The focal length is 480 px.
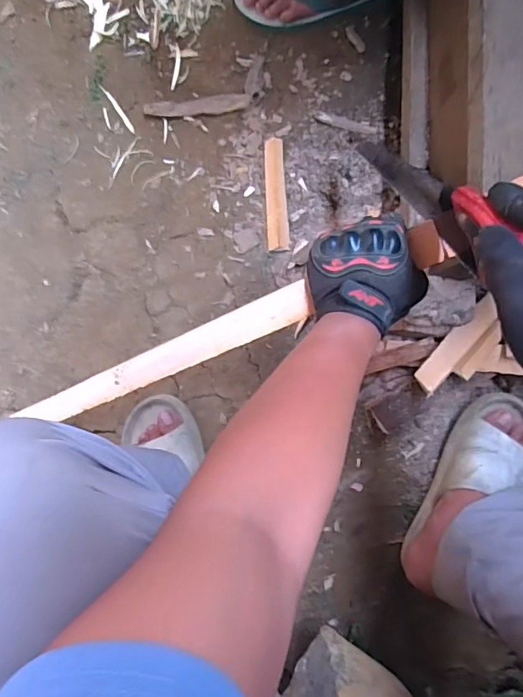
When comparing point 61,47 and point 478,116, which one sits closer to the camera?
point 478,116

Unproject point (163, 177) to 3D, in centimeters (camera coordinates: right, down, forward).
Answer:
(-15.9, -27.7, 78.3)

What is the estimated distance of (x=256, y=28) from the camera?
78.6 cm

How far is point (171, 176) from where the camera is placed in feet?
2.567

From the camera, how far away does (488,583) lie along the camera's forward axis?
0.524 m

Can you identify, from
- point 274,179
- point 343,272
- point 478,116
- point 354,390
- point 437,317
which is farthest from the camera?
point 274,179

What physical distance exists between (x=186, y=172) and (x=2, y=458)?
2.121 feet

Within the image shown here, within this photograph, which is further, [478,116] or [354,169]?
[354,169]

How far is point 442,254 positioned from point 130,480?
14.74 inches

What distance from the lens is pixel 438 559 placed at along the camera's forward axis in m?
0.589

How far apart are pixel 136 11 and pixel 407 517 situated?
906mm

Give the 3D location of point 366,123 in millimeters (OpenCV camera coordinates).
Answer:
(169, -365, 781)

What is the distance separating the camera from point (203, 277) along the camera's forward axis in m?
0.761

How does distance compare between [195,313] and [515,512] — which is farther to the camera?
[195,313]

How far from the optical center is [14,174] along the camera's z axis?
796 millimetres

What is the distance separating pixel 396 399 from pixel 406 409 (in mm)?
21

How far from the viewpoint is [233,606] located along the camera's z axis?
21.7cm

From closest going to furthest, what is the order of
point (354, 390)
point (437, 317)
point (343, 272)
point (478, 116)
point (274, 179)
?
point (354, 390) → point (343, 272) → point (478, 116) → point (437, 317) → point (274, 179)

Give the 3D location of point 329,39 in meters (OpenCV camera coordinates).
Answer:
(0.109, -0.499, 0.777)

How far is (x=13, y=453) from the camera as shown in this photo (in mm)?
238

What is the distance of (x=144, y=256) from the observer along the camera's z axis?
77.0cm

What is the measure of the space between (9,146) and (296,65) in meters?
0.493

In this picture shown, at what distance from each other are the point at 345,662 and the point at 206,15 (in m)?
0.965
